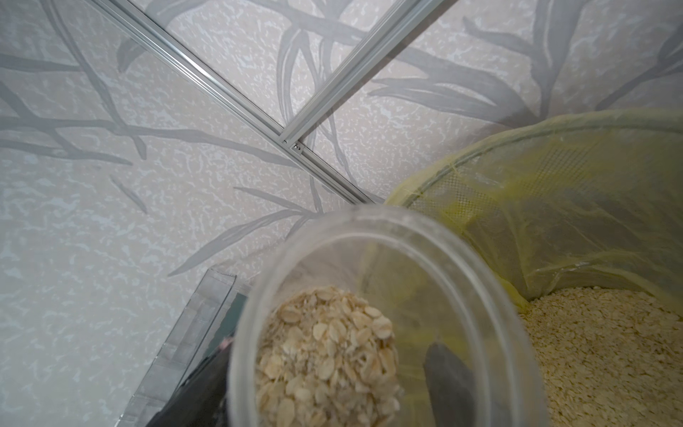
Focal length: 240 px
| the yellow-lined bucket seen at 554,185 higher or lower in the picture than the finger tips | Higher. |
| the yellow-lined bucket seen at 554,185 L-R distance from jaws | Right: 7.6 in. |
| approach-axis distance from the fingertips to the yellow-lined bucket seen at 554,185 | 5.4 in. |
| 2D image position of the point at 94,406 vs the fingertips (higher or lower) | Lower. |
